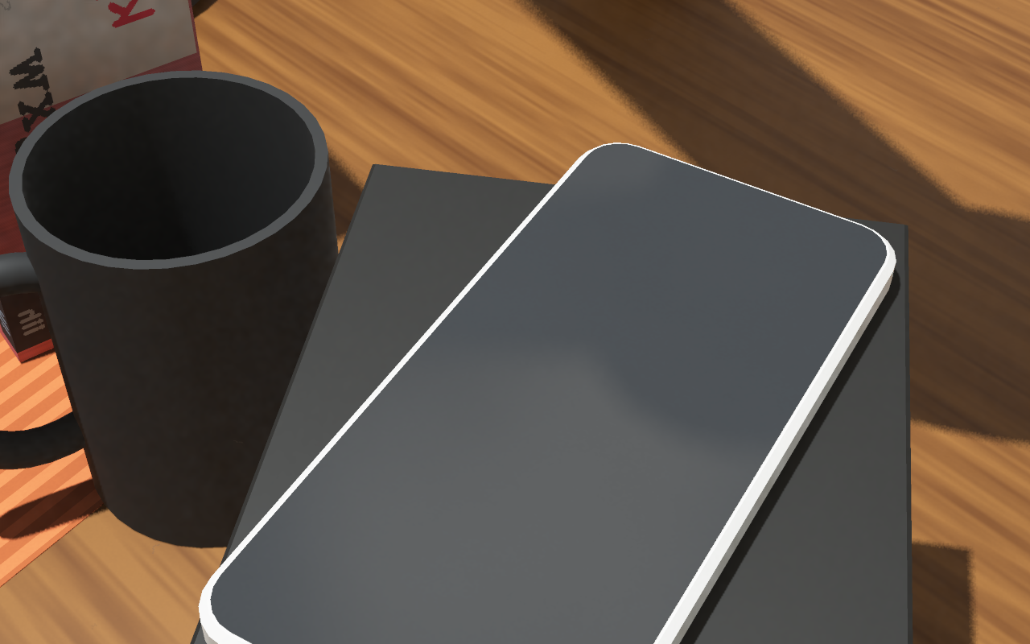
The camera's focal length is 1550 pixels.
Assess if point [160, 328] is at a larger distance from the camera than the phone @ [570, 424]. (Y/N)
Y.
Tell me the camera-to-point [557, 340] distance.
28.6 cm.
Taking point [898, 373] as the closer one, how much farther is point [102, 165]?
10.5 cm.
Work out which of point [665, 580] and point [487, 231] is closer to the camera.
Point [665, 580].
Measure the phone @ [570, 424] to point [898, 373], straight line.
6.6 cm.
